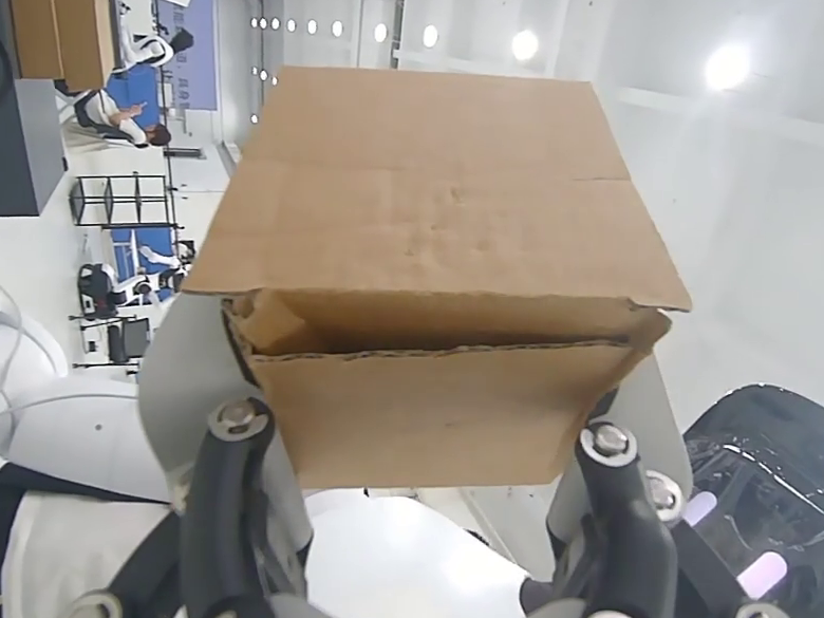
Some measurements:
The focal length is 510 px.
The depth at the carton is 9 centimeters.
From the image, the width of the carton is estimated at 8 centimeters.
